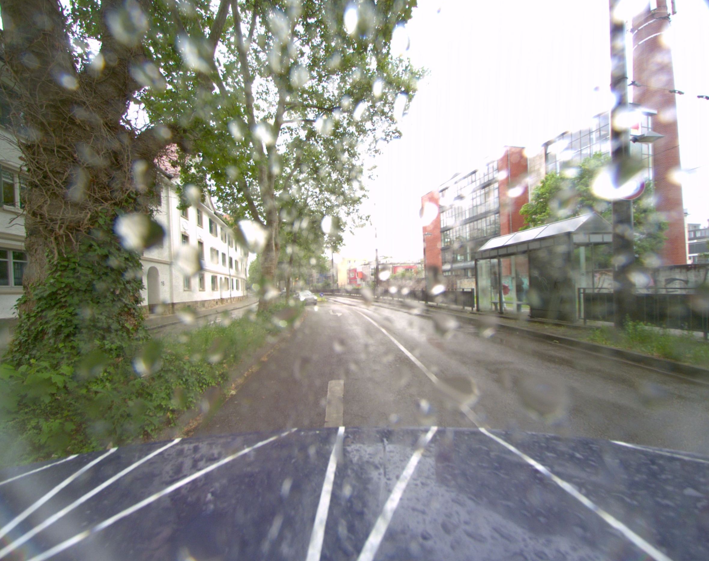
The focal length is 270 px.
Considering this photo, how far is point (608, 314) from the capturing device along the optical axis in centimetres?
702

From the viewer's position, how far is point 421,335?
29.4ft

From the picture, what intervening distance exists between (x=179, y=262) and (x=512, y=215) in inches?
1412

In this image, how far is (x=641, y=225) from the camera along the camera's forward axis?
23406 millimetres

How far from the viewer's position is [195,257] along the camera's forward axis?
77.3 feet

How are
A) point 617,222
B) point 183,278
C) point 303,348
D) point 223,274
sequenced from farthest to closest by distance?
point 223,274, point 617,222, point 183,278, point 303,348

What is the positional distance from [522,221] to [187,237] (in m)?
36.7

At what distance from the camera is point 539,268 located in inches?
353

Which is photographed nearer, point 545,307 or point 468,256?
point 545,307

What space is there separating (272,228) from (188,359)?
635 cm

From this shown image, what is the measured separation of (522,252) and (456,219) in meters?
36.3

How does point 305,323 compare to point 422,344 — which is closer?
point 422,344

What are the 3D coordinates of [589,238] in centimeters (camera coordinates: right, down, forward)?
(655, -116, 802)

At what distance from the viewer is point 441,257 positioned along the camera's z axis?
47.1m

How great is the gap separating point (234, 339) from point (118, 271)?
345cm

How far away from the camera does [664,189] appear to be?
30.3 meters

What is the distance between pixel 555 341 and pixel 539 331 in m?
1.25

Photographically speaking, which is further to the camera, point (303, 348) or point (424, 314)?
point (424, 314)

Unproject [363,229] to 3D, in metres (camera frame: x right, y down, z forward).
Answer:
(0.51, -3.38, 18.49)

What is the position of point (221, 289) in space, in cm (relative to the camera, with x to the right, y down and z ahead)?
(-1587, 108, 3153)

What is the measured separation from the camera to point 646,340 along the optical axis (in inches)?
218

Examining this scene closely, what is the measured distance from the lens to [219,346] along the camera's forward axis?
18.8 feet

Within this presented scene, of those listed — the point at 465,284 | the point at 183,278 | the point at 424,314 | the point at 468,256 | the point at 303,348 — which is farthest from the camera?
the point at 468,256
